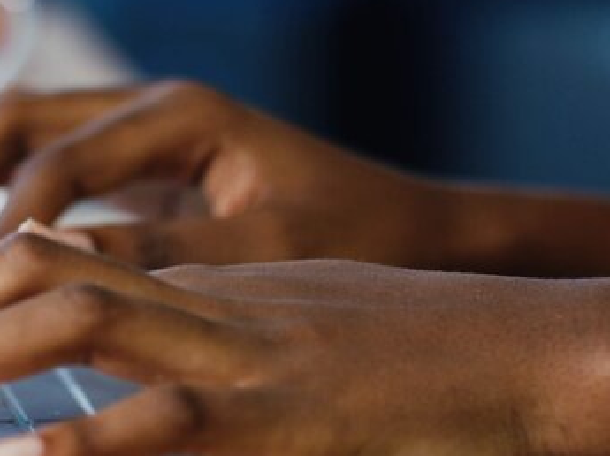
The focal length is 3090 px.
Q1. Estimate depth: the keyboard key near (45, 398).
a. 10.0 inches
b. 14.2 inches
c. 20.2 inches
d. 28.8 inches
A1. d

